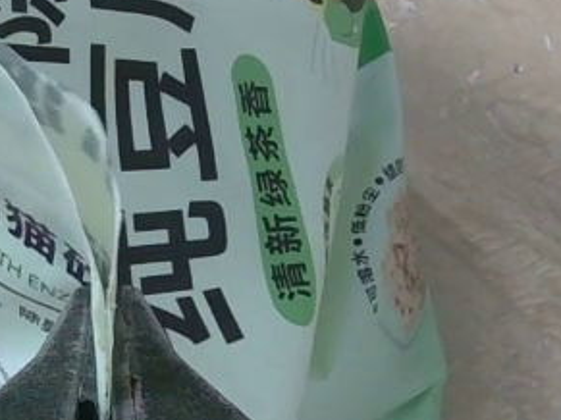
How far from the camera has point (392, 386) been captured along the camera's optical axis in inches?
9.54

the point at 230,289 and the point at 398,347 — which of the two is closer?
the point at 230,289

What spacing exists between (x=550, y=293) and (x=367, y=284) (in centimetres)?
7.9

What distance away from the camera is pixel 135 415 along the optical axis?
8.6 cm

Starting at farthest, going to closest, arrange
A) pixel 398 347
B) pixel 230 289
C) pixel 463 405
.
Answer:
pixel 463 405
pixel 398 347
pixel 230 289

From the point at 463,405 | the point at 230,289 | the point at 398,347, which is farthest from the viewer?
the point at 463,405

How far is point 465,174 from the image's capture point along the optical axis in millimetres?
299

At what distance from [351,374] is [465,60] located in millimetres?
138

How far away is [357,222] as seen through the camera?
22.6 cm

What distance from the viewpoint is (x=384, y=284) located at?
0.235m

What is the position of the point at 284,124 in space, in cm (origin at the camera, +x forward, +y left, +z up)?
(19.5, 0.0, 2.0)

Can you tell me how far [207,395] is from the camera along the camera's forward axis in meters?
0.095

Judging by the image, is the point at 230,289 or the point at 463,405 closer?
the point at 230,289

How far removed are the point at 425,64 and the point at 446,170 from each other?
0.042 m

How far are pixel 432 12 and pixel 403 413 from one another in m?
0.151

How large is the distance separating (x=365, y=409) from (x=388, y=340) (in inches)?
0.78

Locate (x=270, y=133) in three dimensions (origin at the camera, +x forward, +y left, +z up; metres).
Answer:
(0.191, 0.003, 0.017)

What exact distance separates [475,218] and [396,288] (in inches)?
2.53

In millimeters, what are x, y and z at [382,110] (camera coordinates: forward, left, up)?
(242, -27, 28)

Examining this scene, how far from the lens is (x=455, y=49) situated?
1.033 ft

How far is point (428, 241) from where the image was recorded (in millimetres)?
295

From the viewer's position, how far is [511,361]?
0.275 m
